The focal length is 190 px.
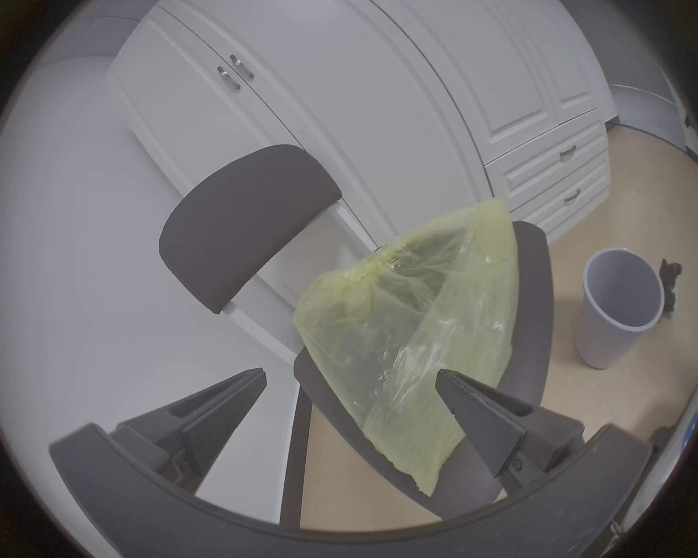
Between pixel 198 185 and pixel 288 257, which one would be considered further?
pixel 288 257

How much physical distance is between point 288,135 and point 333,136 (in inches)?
4.58

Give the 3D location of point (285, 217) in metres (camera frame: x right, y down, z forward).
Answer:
(-0.125, -0.124, 0.352)

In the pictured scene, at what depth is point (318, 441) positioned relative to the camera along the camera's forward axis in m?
0.610

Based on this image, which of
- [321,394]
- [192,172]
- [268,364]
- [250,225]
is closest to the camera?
[321,394]

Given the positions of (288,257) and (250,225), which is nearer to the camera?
(250,225)

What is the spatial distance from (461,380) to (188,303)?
79.3 centimetres

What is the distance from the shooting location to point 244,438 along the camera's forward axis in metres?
0.457

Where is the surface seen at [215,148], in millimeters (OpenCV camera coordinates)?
(-381, -373, 397)

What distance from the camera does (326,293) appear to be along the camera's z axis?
0.303m

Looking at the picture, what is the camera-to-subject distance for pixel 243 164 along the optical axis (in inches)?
12.47

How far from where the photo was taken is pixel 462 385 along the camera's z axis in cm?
6.8

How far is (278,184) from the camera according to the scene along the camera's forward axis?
0.344 m

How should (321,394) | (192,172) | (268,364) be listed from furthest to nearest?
(268,364)
(192,172)
(321,394)

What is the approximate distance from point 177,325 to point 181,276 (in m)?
0.403

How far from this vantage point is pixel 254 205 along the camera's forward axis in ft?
1.049

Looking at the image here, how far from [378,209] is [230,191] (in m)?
0.374

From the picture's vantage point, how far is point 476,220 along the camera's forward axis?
248 millimetres

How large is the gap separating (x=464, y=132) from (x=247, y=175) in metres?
0.546

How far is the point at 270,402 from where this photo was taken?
2.060 ft

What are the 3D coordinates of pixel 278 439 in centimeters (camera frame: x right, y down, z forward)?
(-26.6, 60.1, 55.0)

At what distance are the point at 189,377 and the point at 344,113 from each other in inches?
33.94
